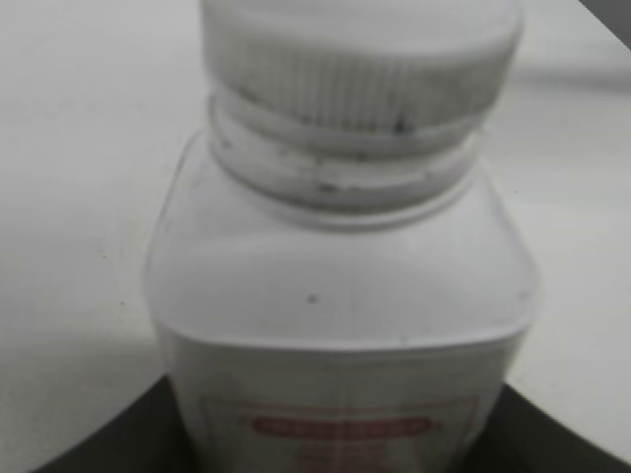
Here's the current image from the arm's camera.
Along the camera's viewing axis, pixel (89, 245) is 0.168 meters out.
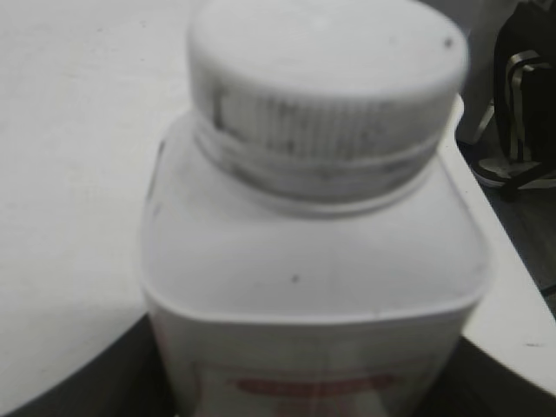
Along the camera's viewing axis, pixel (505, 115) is 1.291 meters out.
